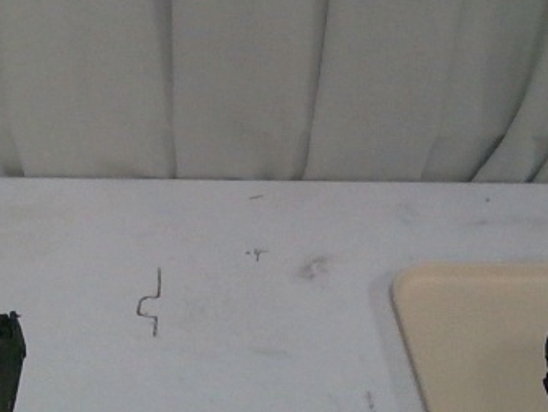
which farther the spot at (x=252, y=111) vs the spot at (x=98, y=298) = spot at (x=252, y=111)
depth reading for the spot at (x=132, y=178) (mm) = 595
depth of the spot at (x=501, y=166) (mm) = 610
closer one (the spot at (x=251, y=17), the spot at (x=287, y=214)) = spot at (x=251, y=17)
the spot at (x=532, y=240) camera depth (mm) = 559
